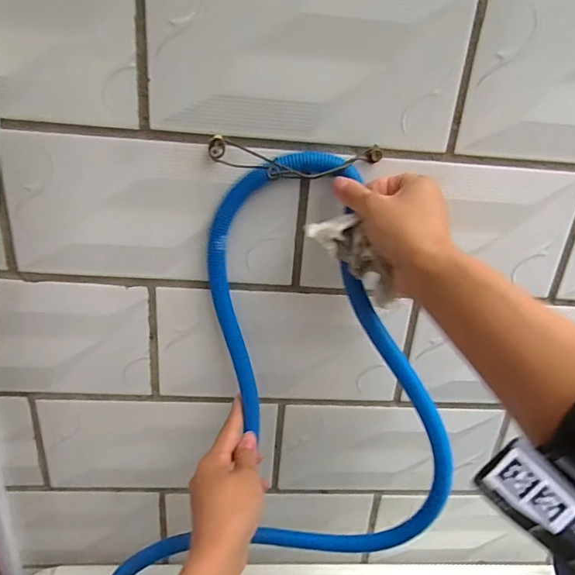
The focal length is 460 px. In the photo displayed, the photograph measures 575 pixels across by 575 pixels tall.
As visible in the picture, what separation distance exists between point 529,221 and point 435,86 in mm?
163

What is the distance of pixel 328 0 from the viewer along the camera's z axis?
364mm

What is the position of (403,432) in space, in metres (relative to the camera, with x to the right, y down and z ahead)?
(0.131, 0.163, 0.524)

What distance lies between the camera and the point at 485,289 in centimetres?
28.6

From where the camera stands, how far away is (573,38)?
380 millimetres

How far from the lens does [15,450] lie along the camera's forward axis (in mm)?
531

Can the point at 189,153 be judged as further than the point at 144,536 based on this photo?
No

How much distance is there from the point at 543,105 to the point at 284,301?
294mm

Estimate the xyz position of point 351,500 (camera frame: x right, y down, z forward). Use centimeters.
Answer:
(8.6, 28.5, 62.1)

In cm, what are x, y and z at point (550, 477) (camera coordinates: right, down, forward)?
(13.1, 9.5, 23.0)

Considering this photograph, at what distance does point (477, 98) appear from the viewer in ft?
1.304

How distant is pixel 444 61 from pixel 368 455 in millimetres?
418

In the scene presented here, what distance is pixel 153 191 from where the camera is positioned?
0.415 m

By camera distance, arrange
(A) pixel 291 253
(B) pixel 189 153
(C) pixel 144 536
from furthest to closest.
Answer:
(C) pixel 144 536
(A) pixel 291 253
(B) pixel 189 153

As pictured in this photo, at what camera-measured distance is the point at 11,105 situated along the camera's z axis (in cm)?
37.7

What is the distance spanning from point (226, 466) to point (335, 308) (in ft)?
0.612

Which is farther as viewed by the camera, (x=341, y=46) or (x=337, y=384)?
(x=337, y=384)

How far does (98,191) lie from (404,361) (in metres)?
0.310

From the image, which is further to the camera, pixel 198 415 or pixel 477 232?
pixel 198 415

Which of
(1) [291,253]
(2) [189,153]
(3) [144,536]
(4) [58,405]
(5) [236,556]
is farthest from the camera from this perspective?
(3) [144,536]

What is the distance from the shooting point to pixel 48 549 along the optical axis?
2.014ft

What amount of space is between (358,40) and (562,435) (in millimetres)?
321

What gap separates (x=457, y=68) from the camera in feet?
1.272
